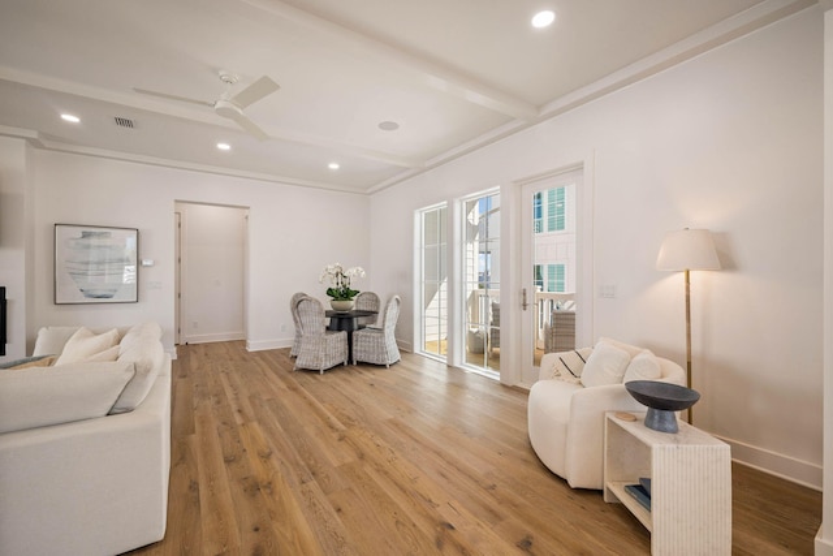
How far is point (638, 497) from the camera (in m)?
1.82
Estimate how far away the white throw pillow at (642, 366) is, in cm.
216.5
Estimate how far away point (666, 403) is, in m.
1.76
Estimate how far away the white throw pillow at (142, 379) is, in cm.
176.9
